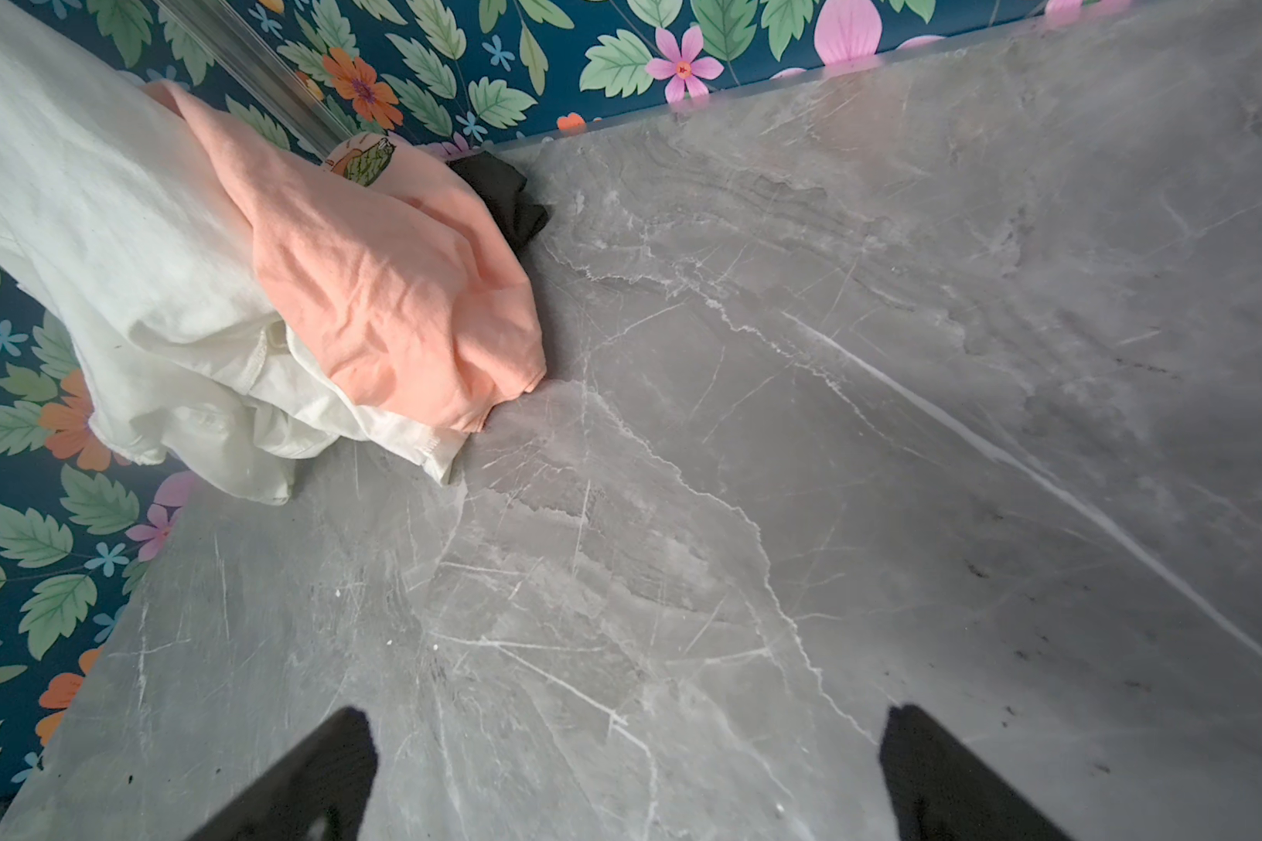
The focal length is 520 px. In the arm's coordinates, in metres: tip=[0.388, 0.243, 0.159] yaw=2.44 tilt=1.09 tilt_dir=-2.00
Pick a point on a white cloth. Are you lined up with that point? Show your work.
White cloth: pixel (72, 178)
Spot straight below the gripper: (787, 756)
Error right in the image ≈ -0.273 m
Error up in the image ≈ 0.242 m
Image right, in the arm's axes = (cos(yaw), sin(yaw)) = (cos(2.44), sin(2.44)) = (-0.764, 0.645)
Image up, in the arm's axes = (-sin(yaw), cos(yaw)) = (-0.645, -0.764)
Move = error right × image right + error up × image up = -0.273 × (-0.764, 0.645) + 0.242 × (-0.645, -0.764) = (0.052, -0.361) m
New position = tip + move = (0.388, 0.243) + (0.052, -0.361) = (0.440, -0.118) m
Length of the move = √(0.052² + (-0.361)²) = 0.365 m
Lined up (within 0.02 m)? 0.365 ≥ 0.02, so no
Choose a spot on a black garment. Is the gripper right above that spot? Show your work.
Black garment: pixel (505, 204)
Spot straight below the gripper: (787, 756)
Error right in the image ≈ -0.147 m
Error up in the image ≈ 0.359 m
Image right, in the arm's axes = (cos(yaw), sin(yaw)) = (cos(2.44), sin(2.44)) = (-0.764, 0.645)
Image up, in the arm's axes = (-sin(yaw), cos(yaw)) = (-0.645, -0.764)
Move = error right × image right + error up × image up = -0.147 × (-0.764, 0.645) + 0.359 × (-0.645, -0.764) = (-0.119, -0.369) m
New position = tip + move = (0.388, 0.243) + (-0.119, -0.369) = (0.269, -0.126) m
Length of the move = √((-0.119)² + (-0.369)²) = 0.388 m
Lined up (within 0.02 m)? 0.388 ≥ 0.02, so no
